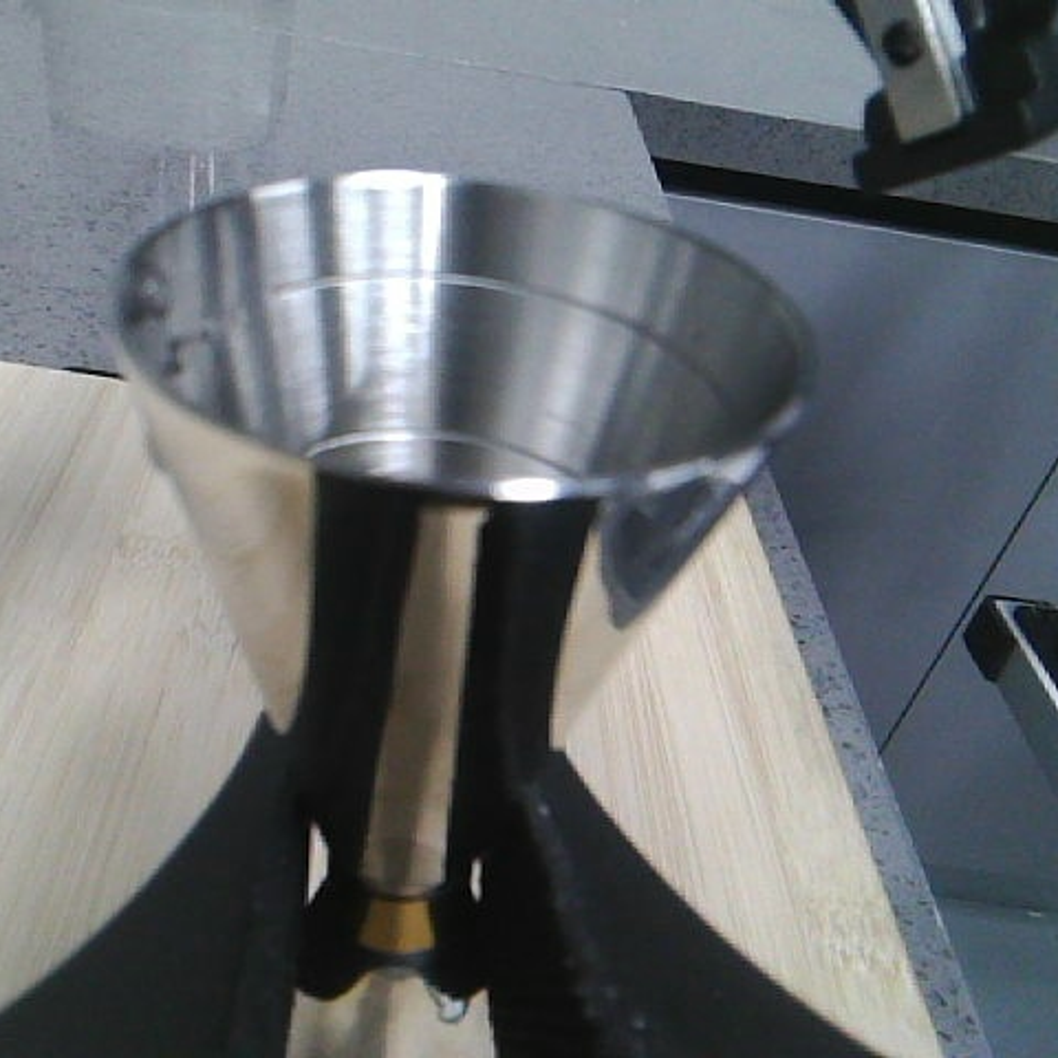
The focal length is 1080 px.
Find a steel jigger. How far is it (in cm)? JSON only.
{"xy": [452, 413], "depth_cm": 12.7}
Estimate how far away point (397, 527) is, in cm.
6.8
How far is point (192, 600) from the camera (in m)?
0.237
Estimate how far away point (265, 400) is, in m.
0.117
